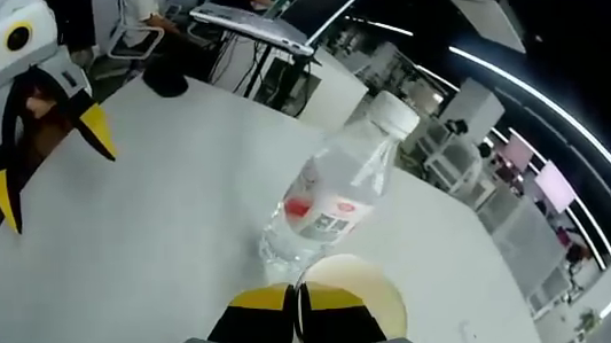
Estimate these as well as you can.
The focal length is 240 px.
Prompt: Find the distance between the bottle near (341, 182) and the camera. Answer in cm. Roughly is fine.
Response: The camera is 15 centimetres from the bottle near (341, 182).

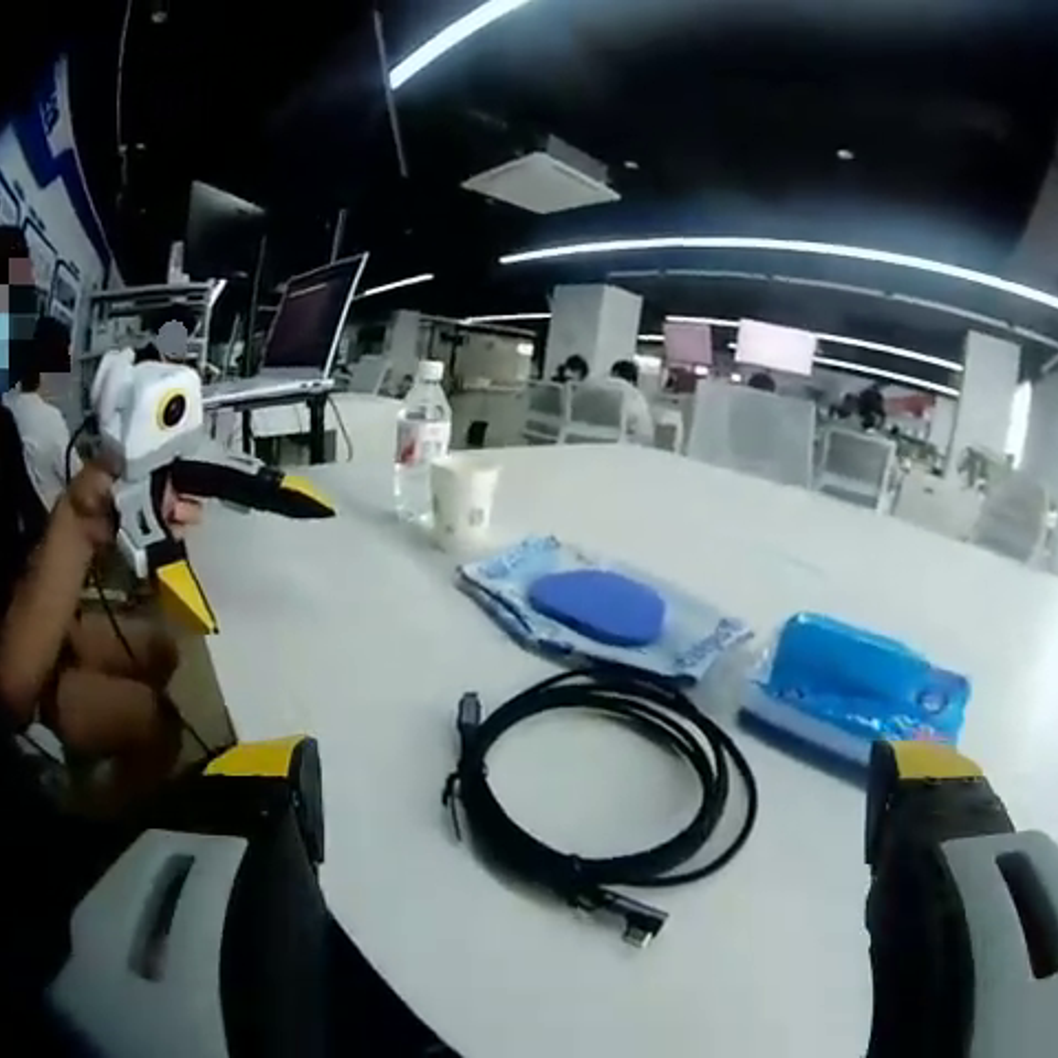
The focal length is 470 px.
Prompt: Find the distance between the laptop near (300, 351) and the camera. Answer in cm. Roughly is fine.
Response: The camera is 72 centimetres from the laptop near (300, 351).

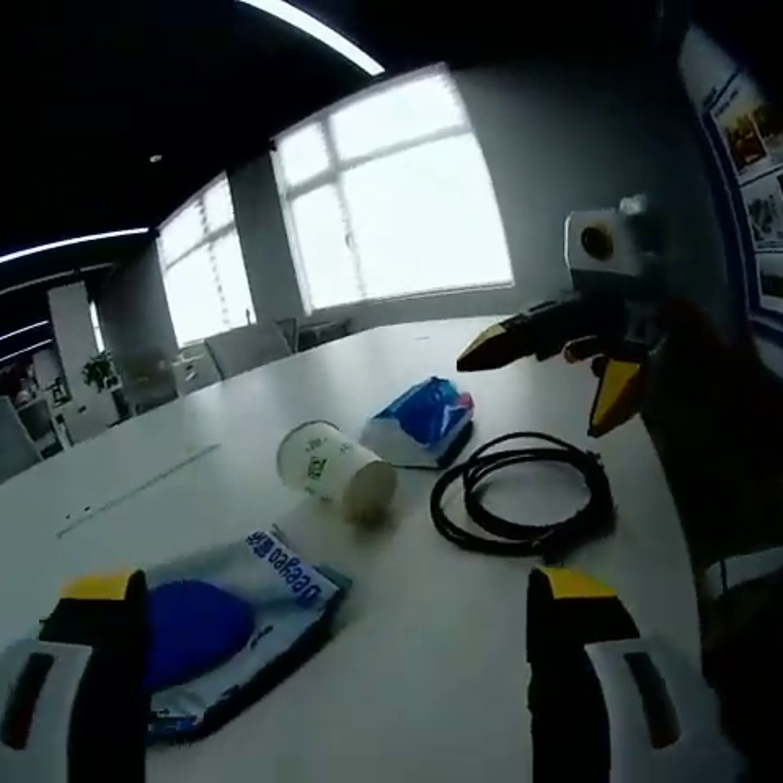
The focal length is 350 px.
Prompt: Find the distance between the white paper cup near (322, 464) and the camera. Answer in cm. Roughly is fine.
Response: The camera is 26 centimetres from the white paper cup near (322, 464).

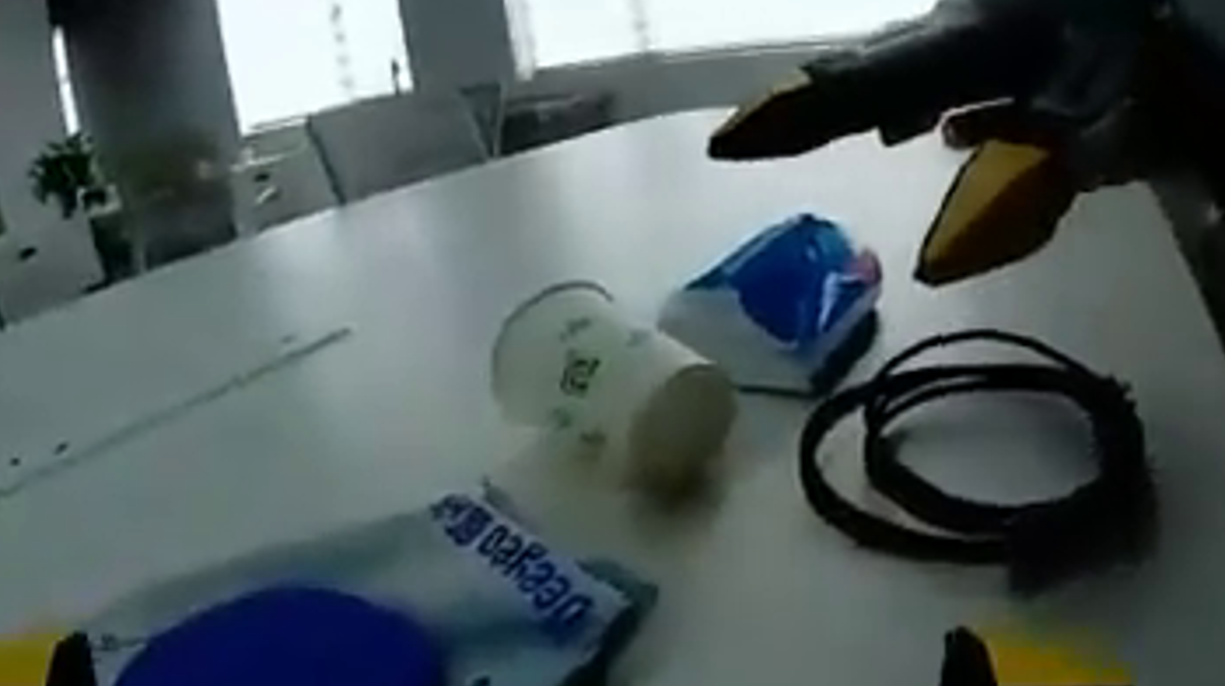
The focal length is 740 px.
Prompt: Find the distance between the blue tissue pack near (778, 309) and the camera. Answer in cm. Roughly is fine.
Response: The camera is 35 centimetres from the blue tissue pack near (778, 309).

